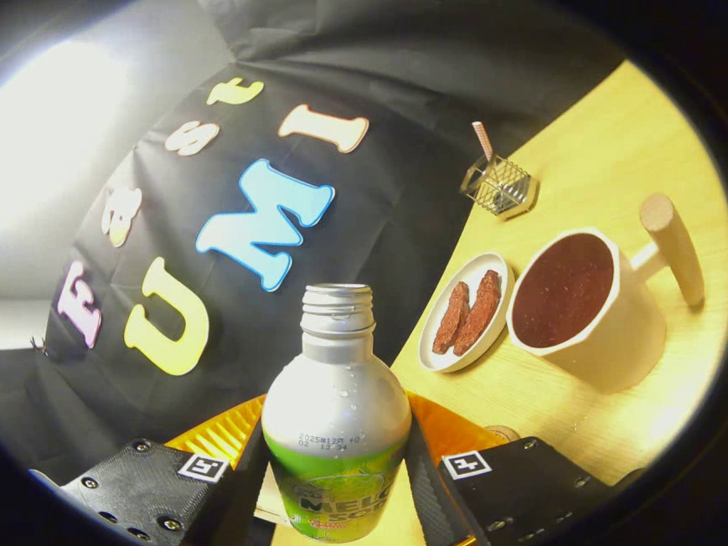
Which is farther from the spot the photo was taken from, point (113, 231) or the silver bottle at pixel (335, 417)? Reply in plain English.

Out of point (113, 231) and the silver bottle at pixel (335, 417), the one further from the camera is point (113, 231).

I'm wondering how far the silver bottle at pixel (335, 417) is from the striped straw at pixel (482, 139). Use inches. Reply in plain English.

Straight-line distance, the striped straw at pixel (482, 139) to the silver bottle at pixel (335, 417): 17.1 inches.

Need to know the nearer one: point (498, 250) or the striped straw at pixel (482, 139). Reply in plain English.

Looking at point (498, 250) and the striped straw at pixel (482, 139), what sits nearer the lens is the striped straw at pixel (482, 139).

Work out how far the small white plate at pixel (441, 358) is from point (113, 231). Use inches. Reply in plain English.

The direct distance between the small white plate at pixel (441, 358) and point (113, 231) works out to 41.0 inches.

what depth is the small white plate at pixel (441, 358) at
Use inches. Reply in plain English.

The camera is separated from the small white plate at pixel (441, 358) by 13.5 inches.

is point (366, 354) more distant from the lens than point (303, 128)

No

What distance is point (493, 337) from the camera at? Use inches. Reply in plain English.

The range from the camera to point (493, 337) is 11.0 inches.

